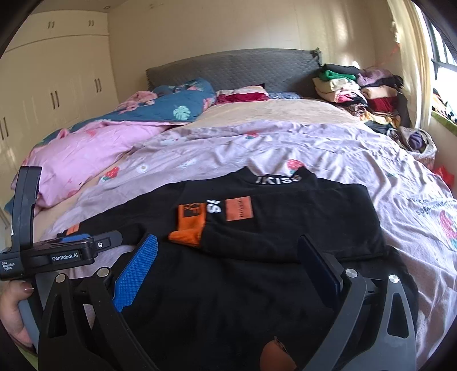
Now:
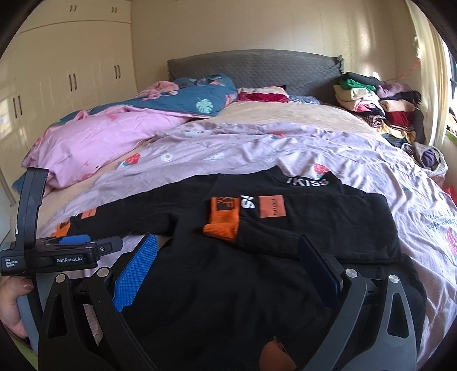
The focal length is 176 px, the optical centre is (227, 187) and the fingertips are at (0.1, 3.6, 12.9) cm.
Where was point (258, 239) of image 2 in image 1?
[221, 244]
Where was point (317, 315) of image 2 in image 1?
[282, 319]
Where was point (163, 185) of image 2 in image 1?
[137, 197]
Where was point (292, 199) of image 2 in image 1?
[260, 199]
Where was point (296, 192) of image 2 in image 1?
[265, 192]
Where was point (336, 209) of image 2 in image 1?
[308, 205]
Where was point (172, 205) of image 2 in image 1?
[143, 215]
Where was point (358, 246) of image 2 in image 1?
[332, 243]
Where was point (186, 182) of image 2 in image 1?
[157, 192]
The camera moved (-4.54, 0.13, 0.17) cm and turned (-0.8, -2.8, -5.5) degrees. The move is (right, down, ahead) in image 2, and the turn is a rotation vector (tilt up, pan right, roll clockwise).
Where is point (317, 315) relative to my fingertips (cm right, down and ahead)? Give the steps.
In image 1: (282, 319)
Lens distortion: too large to triangulate
Estimated depth: about 12.8 cm
Right of the camera: about 9.4 cm
Down from the camera: about 13.4 cm
Offset = (right, down, depth) - fingertips = (9.4, 13.4, 12.8) - (0.1, 3.6, 12.9) = (9.3, 9.8, -0.1) cm
If I closed now, would that point be between the fingertips? no
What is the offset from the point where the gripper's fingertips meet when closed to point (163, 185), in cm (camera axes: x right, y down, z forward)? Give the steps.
In image 1: (137, 197)
Lens distortion: too large to triangulate
Estimated depth: about 34.9 cm
Right of the camera: about -13.2 cm
Down from the camera: about -0.2 cm
Offset = (right, down, depth) - fingertips = (-13.2, -0.2, 34.9) - (0.1, 3.6, 12.9) = (-13.3, -3.8, 22.0) cm
If I closed now, would that point be between the fingertips? no
